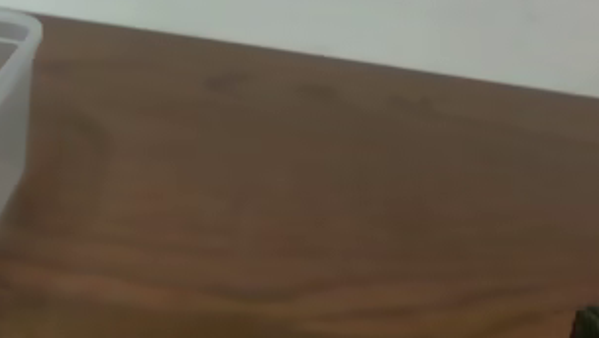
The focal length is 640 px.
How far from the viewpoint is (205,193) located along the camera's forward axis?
0.41m

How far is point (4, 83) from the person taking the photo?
0.28 meters

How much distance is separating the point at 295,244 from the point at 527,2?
1.157 feet

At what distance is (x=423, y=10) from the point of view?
583 millimetres

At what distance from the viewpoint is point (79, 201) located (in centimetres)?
37.6

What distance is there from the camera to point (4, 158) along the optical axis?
32.6cm

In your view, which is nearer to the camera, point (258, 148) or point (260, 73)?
point (258, 148)

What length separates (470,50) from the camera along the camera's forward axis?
612 millimetres

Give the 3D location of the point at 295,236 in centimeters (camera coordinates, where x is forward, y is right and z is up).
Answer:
(39.0, -0.3, -4.0)

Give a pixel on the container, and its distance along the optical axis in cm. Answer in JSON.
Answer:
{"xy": [6, 112], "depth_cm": 29.4}

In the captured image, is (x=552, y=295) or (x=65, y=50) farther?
(x=65, y=50)

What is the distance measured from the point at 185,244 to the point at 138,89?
18.2 cm

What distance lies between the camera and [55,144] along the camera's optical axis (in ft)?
1.37

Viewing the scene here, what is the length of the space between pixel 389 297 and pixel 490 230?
0.361 ft

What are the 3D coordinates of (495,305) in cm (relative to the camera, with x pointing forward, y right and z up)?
(37.8, 11.1, -7.7)

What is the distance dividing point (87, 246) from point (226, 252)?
7.8cm

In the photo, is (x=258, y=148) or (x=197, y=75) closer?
(x=258, y=148)

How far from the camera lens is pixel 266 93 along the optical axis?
0.53 meters
